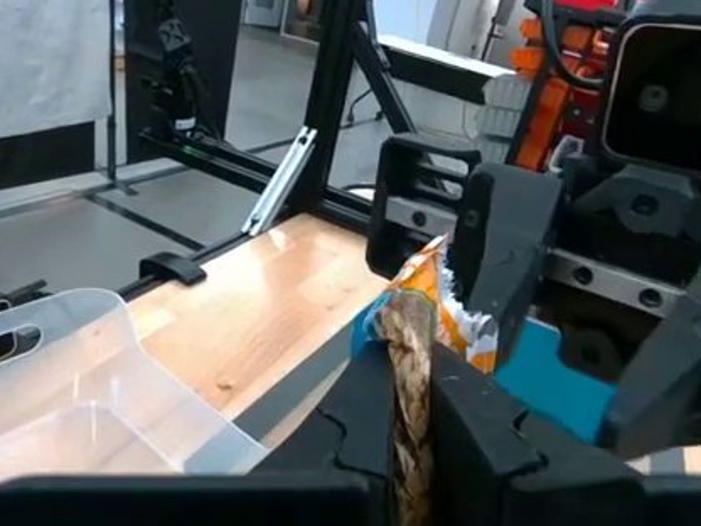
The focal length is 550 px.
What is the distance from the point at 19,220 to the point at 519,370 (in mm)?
2252

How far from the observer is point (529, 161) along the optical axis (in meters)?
2.456

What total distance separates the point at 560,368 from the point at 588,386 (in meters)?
0.026

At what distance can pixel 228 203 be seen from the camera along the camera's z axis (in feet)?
8.940

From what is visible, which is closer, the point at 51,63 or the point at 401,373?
the point at 401,373

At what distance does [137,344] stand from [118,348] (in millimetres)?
19

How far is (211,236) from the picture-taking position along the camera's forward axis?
2.331m

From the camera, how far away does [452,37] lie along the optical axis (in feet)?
15.374

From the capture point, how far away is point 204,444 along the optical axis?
0.999 ft

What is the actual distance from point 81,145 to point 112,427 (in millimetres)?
2476

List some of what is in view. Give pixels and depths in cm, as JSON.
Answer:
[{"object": "crinkled multicoloured bar", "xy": [410, 338], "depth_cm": 9.6}]

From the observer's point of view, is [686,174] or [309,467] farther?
[686,174]

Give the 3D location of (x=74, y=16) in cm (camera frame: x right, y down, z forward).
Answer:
(-109.4, -98.1, 217.2)

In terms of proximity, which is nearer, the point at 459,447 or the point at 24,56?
the point at 459,447

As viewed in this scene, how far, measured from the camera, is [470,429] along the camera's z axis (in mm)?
70

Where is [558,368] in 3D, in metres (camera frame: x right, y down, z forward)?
(0.165, 0.084, 0.432)

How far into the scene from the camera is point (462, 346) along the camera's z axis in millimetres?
117

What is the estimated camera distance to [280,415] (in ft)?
1.255
